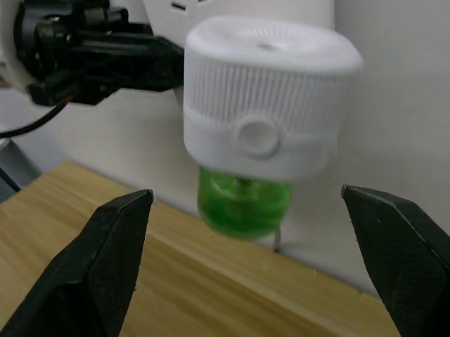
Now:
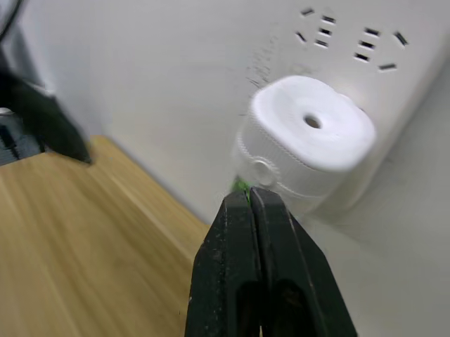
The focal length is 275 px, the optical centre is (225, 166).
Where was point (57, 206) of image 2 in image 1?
[42, 242]
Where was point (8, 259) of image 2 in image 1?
[7, 306]
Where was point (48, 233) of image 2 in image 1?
[40, 270]
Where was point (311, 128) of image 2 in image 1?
moved
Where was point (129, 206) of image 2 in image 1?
hidden
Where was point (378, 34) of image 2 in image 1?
out of view
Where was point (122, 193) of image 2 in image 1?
hidden
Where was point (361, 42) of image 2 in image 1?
out of view
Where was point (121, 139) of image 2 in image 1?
[86, 161]
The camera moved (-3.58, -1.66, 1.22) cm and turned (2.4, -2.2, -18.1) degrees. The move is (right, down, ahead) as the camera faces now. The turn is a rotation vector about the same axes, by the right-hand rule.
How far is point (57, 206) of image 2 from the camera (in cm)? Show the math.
Same point in image 1: (42, 242)
Lens distortion: small
With the camera's turn undone = (42, 242) rotated by (-2.4, 2.2, 18.1) degrees = (39, 194)
Parallax in x = 39 − 57 = -18 px
Pixels from centre = 39 − 225 = -186 px
Depth = (focal length × move right − pixels from centre × move ahead) ÷ parallax = (275 × (-3.58) − (-186) × 1.22) ÷ (-18) = (-984.5 − (-226.92)) ÷ (-18) = -757.58 ÷ (-18) = 42.1 cm
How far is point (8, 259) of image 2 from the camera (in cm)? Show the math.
Same point in image 1: (7, 306)
Lens distortion: too large to triangulate
Depth ≈ 34.0 cm
